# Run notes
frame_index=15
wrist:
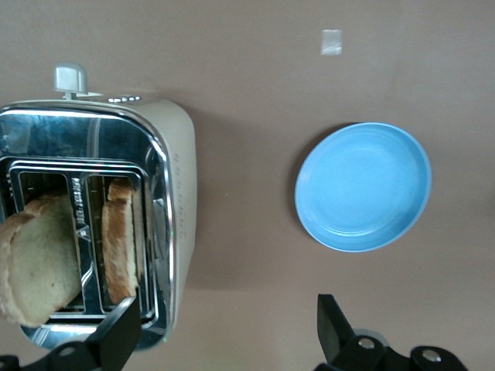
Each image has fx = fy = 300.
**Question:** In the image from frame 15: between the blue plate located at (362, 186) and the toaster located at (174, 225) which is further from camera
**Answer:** the blue plate

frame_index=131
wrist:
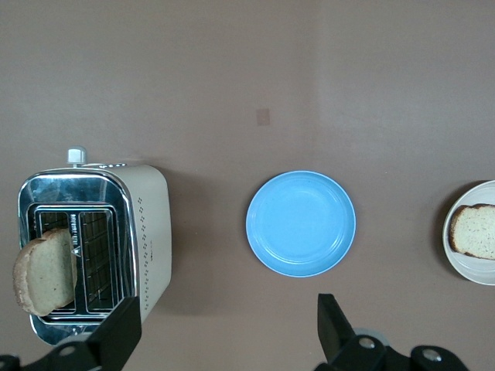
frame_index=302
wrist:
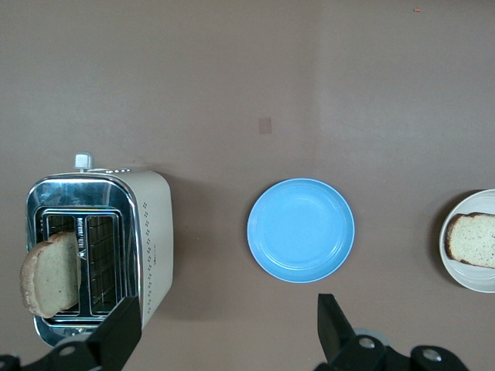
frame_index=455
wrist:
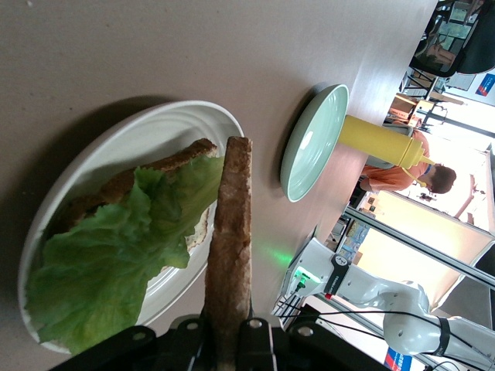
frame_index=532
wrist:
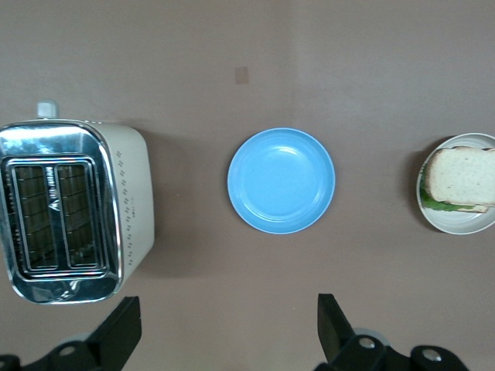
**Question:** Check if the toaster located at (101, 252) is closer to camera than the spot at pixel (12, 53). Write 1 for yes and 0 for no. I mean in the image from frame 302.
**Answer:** 1

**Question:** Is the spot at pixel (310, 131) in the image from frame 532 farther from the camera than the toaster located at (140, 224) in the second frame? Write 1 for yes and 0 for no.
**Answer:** 1

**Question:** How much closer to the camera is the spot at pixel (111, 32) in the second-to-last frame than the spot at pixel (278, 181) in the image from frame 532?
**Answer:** 412 mm

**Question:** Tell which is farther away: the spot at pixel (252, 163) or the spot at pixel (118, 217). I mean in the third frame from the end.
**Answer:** the spot at pixel (252, 163)

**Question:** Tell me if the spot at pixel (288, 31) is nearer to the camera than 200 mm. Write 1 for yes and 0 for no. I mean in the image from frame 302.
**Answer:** 0

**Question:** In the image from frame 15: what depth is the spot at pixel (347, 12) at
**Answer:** 375 mm

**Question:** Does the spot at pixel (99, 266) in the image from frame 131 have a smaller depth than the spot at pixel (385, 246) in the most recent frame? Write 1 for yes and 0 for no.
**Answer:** 1

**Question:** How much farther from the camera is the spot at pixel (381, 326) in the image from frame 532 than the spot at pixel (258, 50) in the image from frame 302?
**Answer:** 96 mm

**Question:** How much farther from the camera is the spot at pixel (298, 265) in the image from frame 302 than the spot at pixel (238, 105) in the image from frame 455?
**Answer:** 289 mm

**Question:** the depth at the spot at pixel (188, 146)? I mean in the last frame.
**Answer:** 553 mm

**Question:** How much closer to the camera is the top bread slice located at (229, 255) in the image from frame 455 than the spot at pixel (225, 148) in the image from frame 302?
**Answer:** 433 mm

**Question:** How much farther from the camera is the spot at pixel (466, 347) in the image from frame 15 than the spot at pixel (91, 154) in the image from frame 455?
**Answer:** 431 mm

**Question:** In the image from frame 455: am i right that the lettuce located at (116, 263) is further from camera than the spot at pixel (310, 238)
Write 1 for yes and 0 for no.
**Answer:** 0

